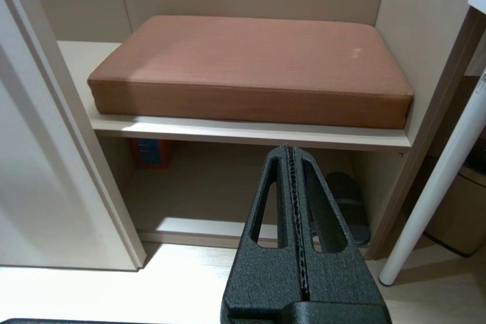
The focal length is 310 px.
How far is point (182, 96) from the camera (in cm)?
64.7
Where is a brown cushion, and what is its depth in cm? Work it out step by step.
Location: (248, 66)
Endpoints: (103, 61), (404, 77)
Apparent size = √((404 - 103)² + (77 - 61)²) = 301 px
Real size ≈ 65.7 cm
Distance from the camera = focal length · real size / apparent size = 310 · 65.7 / 301 = 67.7 cm
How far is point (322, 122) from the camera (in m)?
0.664
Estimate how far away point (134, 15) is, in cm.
94.8
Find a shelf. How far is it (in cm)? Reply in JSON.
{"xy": [248, 135], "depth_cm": 64.5}
